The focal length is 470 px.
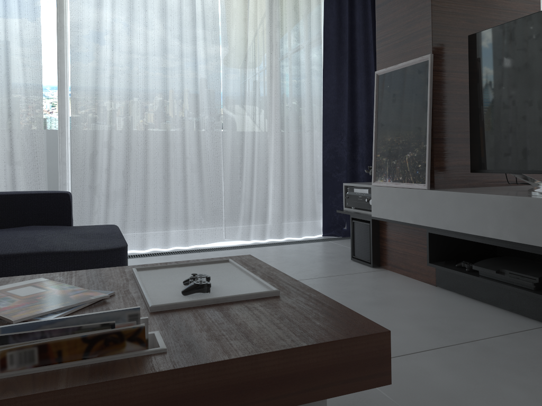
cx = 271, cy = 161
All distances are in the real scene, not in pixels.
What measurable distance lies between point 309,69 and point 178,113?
120 cm

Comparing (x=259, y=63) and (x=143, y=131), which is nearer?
(x=143, y=131)

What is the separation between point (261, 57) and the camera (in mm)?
3912

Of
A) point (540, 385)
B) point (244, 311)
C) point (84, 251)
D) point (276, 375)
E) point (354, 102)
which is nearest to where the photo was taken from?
point (276, 375)

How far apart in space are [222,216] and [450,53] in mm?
2105

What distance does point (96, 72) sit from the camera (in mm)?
3345

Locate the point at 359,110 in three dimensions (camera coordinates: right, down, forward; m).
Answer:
(0.79, -0.45, 4.17)

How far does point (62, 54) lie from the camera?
3430 mm

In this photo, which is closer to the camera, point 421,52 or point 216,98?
point 421,52

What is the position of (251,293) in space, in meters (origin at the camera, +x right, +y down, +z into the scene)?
(-0.05, 0.31, 1.09)

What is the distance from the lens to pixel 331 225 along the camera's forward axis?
13.5 ft

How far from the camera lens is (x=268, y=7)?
3866 millimetres

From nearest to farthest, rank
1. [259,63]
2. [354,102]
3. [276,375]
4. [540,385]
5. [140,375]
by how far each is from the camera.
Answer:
[140,375]
[276,375]
[540,385]
[259,63]
[354,102]

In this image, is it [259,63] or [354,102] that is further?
[354,102]

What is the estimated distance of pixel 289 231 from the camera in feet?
13.1

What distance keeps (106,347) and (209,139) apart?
2993mm

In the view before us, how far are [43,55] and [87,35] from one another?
0.36m

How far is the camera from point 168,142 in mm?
3547

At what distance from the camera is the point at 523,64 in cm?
209

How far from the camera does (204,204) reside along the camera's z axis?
3.66 metres

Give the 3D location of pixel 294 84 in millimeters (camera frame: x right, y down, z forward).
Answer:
(200, -654, 3964)

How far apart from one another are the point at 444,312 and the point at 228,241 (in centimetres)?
218

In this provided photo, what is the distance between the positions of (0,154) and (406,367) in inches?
117
